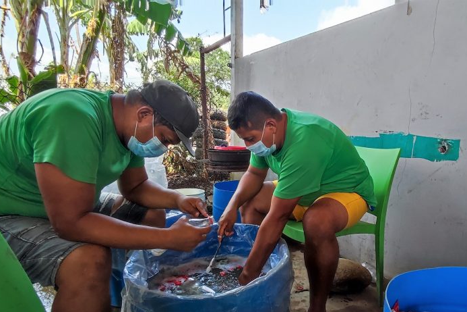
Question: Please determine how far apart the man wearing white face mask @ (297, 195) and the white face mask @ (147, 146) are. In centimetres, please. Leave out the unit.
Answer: 53.4

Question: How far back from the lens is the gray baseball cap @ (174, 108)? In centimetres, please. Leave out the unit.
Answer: 115.5

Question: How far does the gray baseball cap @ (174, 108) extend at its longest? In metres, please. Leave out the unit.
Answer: 0.271

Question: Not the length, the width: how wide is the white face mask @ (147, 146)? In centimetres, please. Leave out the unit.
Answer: 14.3

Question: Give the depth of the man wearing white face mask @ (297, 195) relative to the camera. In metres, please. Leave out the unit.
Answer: 1.279

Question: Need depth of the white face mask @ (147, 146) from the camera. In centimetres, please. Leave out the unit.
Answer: 119.4

